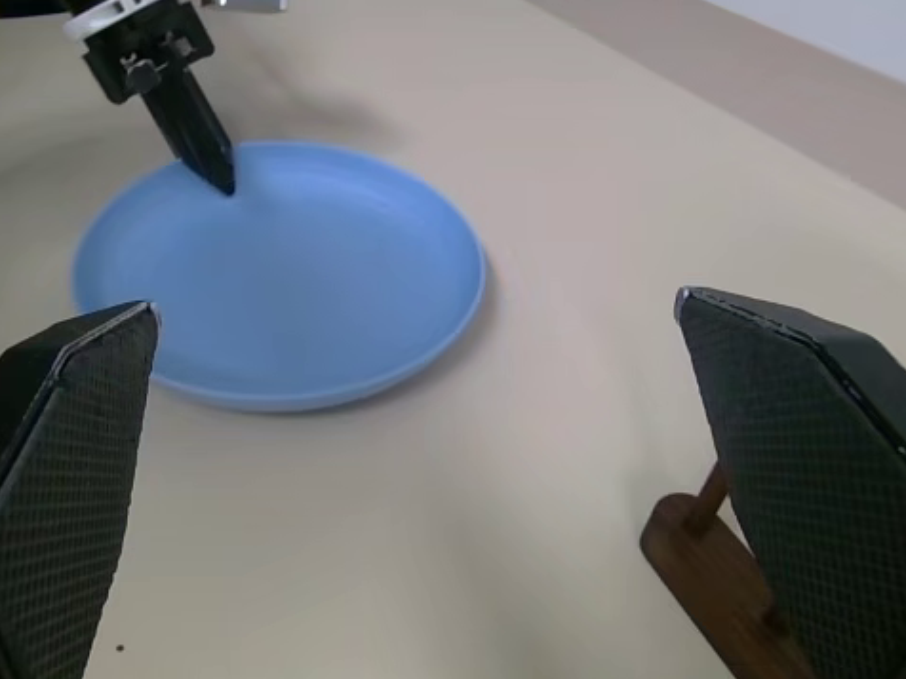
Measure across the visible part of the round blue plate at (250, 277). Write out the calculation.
Physical size ≈ 18.6 cm
Opposite edges: (75, 277), (484, 277)
Size in pixels = 484 − 75 = 409 px
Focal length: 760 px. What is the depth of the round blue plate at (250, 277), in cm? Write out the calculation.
Depth = focal length × physical size ÷ size in pixels = 760 × 18.6 ÷ 409 = 34.6 cm
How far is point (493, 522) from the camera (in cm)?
26.4
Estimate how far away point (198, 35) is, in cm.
37.4
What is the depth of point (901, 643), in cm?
6.2
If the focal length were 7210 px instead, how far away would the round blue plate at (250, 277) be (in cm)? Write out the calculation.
Depth = focal length × physical size ÷ size in pixels = 7210 × 18.6 ÷ 409 = 327.9 cm
